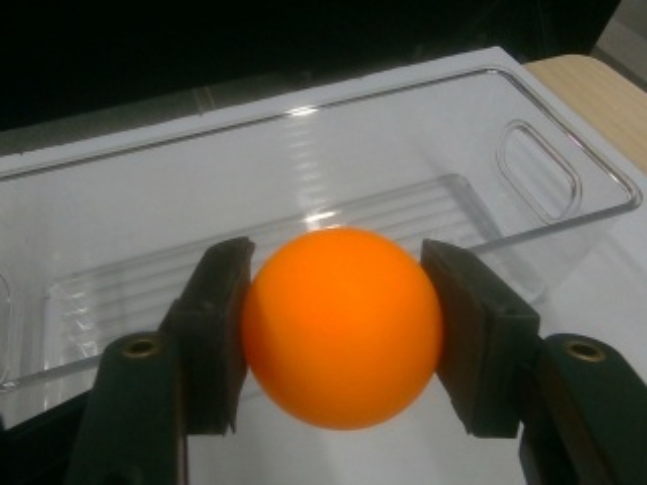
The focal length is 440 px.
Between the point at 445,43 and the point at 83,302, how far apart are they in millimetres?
1467

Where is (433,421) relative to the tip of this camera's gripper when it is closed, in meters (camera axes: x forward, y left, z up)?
(0.080, -0.046, -0.071)

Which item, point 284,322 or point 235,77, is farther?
point 235,77

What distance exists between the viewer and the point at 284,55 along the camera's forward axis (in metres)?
1.294

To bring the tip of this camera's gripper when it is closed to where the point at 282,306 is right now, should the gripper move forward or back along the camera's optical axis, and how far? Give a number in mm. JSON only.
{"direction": "back", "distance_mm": 34}

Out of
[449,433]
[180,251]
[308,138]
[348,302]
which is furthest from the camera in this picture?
[180,251]

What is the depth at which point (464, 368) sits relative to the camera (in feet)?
0.254

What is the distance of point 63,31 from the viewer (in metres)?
0.969

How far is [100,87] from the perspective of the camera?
1.160 metres

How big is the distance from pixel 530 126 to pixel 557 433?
0.183 metres

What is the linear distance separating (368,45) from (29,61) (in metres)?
0.940

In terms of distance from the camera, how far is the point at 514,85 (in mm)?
217

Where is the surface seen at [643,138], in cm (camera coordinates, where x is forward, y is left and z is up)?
(33.2, -23.1, 7.5)

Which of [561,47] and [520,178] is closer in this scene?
[520,178]

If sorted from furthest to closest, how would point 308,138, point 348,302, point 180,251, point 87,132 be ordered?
point 87,132
point 180,251
point 308,138
point 348,302

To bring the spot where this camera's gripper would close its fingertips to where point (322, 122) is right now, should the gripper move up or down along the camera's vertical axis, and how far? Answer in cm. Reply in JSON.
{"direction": "up", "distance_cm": 6.4}

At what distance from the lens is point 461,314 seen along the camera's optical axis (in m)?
0.079

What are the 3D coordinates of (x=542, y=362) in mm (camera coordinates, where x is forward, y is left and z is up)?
(69, -33, -18)

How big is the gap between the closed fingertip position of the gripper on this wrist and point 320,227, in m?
0.139

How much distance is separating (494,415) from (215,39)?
126.5 cm

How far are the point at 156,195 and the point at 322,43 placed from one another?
48.79 inches

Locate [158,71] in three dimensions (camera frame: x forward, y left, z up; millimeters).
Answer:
(1196, 461, 478)

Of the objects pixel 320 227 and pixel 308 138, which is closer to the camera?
pixel 308 138

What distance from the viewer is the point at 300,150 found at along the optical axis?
219mm

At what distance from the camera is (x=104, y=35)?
102.8 cm

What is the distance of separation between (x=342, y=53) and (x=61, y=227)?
1315mm

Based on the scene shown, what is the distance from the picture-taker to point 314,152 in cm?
22.3
